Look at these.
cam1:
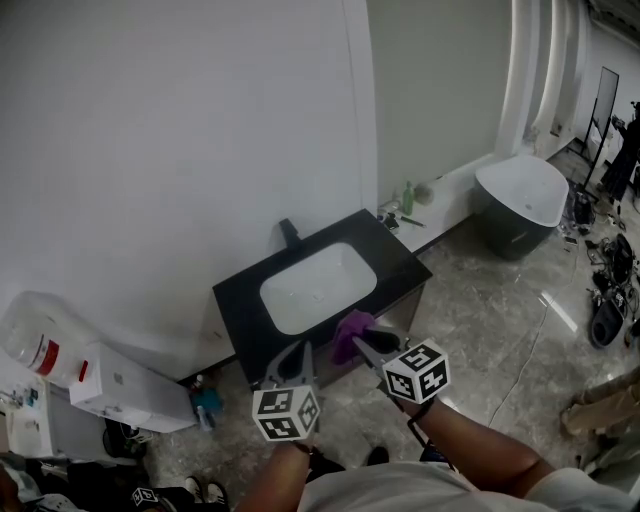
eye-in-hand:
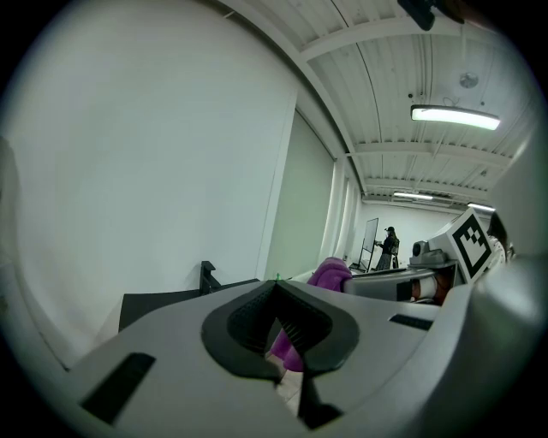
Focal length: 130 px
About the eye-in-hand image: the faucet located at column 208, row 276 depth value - 57 cm
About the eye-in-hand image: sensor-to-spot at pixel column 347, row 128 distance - 192 cm
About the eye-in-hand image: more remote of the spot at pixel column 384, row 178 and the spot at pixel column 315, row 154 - the spot at pixel column 384, row 178
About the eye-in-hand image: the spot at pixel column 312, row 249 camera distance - 210 cm
